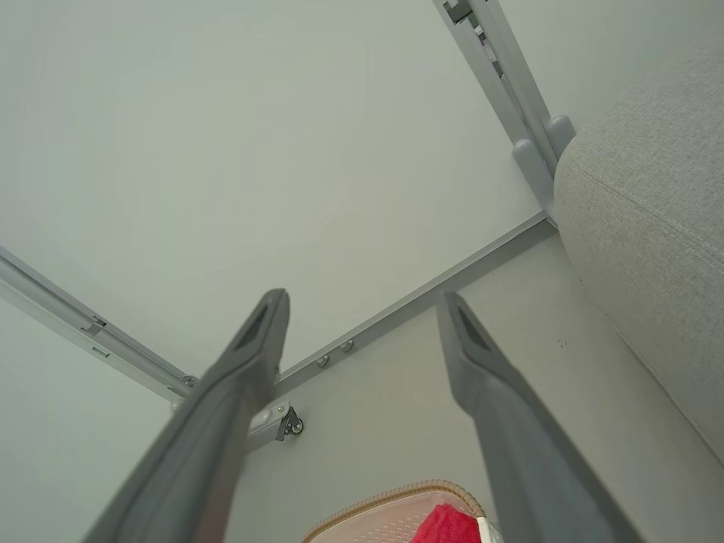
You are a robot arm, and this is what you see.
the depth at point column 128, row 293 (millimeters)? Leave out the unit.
792
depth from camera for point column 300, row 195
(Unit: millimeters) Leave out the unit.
696
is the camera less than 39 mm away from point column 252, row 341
no
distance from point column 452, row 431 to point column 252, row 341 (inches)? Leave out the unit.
23.9
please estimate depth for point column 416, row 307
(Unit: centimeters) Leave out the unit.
89.2
